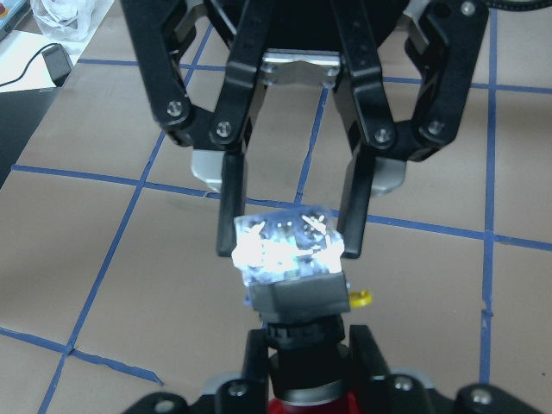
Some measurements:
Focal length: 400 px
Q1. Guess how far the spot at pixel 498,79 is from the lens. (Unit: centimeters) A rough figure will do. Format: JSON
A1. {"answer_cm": 58}

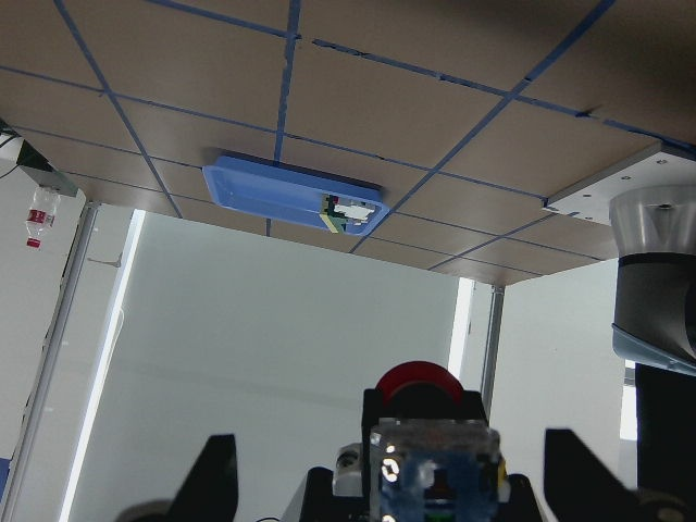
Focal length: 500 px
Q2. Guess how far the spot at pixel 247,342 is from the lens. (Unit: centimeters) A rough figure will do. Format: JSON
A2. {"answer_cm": 234}

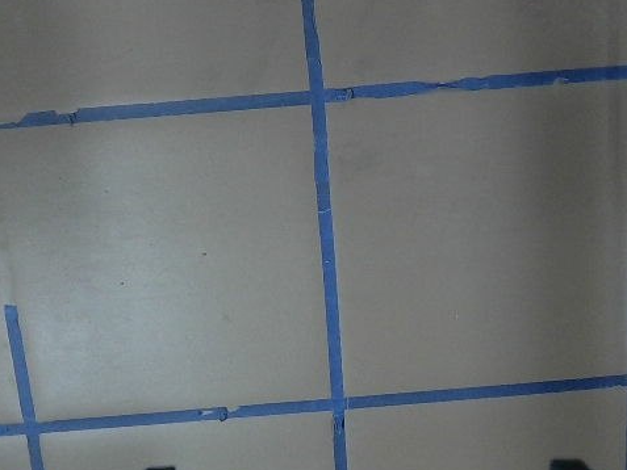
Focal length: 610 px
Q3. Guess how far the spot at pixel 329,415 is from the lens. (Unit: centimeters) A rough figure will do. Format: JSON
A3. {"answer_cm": 49}

